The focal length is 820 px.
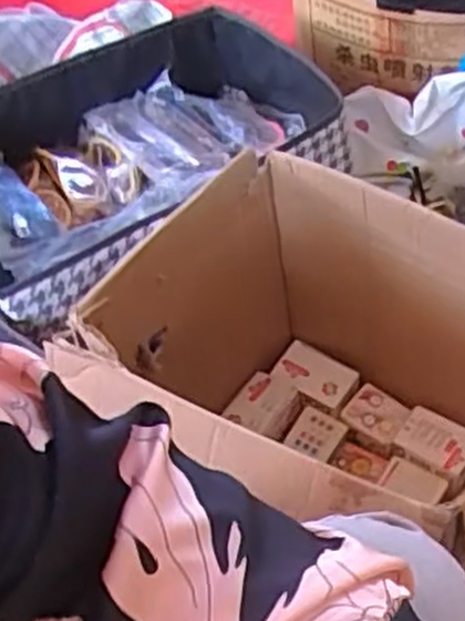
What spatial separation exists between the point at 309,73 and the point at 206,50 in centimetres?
15.0

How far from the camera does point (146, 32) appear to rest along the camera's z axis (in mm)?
1066

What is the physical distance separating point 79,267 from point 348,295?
0.853ft

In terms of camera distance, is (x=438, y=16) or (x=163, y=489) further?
(x=438, y=16)

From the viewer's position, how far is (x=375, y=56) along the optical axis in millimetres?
1026

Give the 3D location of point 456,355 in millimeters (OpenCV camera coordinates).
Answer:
(214, 43, 757)

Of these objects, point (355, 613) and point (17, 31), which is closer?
point (355, 613)

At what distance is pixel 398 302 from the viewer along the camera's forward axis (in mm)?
753

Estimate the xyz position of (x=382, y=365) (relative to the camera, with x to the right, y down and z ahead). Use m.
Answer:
(0.157, 0.057, 0.840)

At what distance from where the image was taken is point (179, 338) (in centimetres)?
74.8

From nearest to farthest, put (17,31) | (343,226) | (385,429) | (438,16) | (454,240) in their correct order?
(454,240), (343,226), (385,429), (438,16), (17,31)

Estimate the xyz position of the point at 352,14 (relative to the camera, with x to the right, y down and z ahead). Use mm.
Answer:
(149, -358, 1008)

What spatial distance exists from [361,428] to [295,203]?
0.26m

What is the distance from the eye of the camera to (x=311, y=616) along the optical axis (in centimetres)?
29.4

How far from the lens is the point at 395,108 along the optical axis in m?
1.02

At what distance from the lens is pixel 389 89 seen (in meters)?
1.05

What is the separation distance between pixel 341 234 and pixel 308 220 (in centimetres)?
3.2

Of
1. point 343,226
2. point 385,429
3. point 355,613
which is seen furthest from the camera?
point 385,429

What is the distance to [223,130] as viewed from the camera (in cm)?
103.9

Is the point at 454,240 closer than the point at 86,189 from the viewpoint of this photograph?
Yes

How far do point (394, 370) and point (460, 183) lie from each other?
300 millimetres

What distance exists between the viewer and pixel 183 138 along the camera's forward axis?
107.0 centimetres

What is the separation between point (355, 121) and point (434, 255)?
0.44m
